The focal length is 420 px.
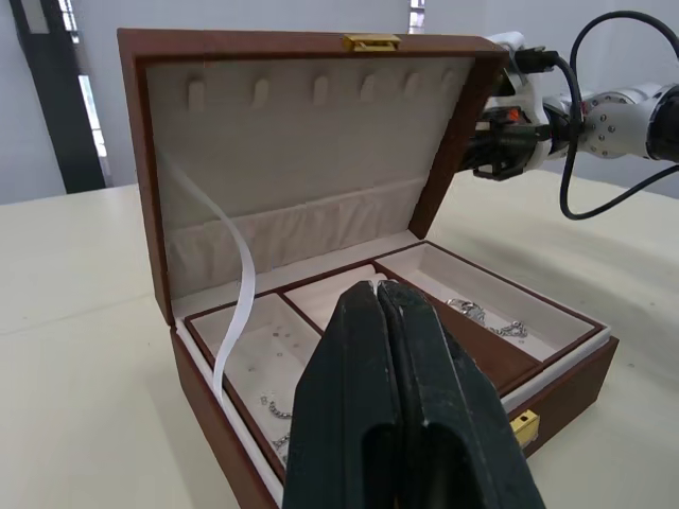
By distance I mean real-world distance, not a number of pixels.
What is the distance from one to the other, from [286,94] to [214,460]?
209mm

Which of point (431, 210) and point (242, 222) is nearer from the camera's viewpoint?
point (242, 222)

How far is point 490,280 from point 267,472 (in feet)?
0.729

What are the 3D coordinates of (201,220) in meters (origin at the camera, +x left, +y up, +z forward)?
(0.086, 0.021, 0.259)

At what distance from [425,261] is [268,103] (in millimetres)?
202

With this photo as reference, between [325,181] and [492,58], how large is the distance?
145 mm

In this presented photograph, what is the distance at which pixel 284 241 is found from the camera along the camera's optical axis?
12.49 inches

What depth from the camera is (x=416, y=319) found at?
76mm

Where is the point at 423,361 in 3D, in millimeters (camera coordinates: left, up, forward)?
(-13, -17, 67)

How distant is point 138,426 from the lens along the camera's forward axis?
0.253 meters

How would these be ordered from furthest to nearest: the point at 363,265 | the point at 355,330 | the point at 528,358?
the point at 363,265 → the point at 528,358 → the point at 355,330

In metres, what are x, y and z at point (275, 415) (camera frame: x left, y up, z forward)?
(0.036, -0.088, 0.228)

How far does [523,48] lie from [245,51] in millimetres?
251

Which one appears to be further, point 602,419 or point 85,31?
point 85,31

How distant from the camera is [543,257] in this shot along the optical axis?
0.448 metres

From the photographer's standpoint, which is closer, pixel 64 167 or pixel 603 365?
pixel 603 365

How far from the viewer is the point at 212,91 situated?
0.210 meters

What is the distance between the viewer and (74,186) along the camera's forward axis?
0.743 m

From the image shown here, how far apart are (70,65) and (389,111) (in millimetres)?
646

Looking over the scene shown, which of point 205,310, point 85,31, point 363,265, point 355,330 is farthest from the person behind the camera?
point 85,31

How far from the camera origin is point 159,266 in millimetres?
243

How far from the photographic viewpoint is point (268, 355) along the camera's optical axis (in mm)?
268

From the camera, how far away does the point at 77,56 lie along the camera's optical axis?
67.4 cm
